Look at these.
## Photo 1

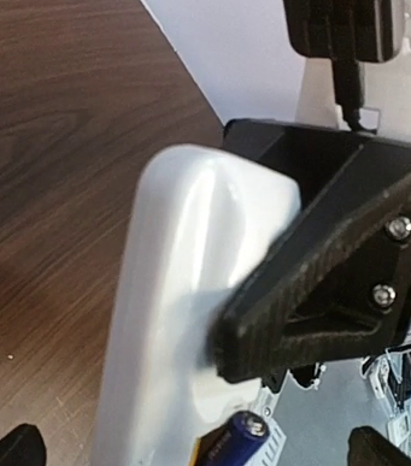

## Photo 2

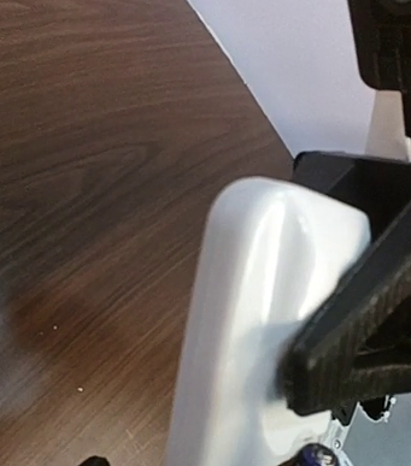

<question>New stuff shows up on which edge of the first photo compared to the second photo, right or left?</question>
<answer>Right</answer>
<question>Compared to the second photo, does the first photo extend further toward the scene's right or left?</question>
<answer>Right</answer>
